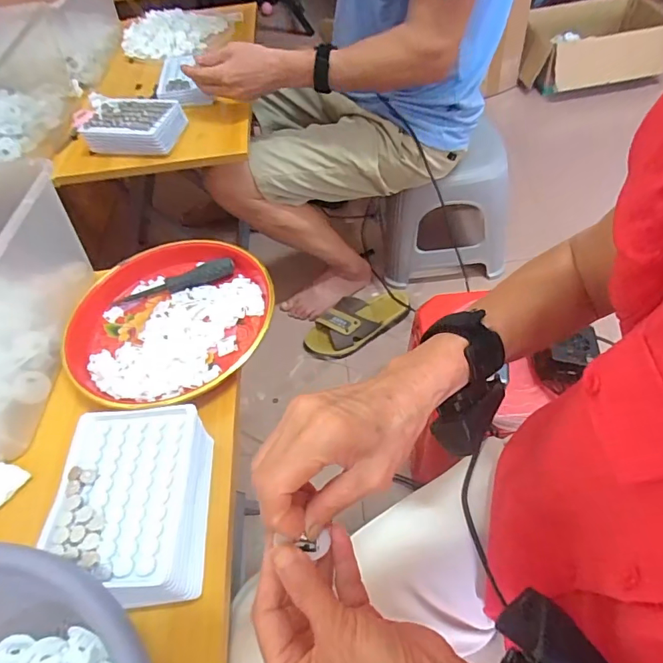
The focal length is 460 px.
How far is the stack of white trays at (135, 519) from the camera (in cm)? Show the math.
Opposite edges: (124, 411), (125, 609)
Real span: about 15.7 cm
Span in pixels = sqrt((125 - 124)^2 + (609 - 411)^2) = 198 px
Depth = focal length * real span / span in pixels = 460 * 15.7 / 198 = 36.5 cm
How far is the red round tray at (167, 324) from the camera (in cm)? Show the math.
Opposite edges: (67, 325), (270, 324)
Real span: about 22.1 cm
Span in pixels = sqrt((270 - 67)^2 + (325 - 324)^2) = 203 px
Depth = focal length * real span / span in pixels = 460 * 22.1 / 203 = 50.1 cm
